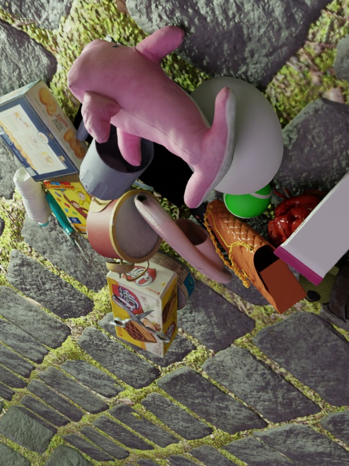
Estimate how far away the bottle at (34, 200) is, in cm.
110.3
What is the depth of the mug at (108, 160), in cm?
84.3
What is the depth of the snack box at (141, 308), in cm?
109.4
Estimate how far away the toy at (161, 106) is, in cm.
69.5
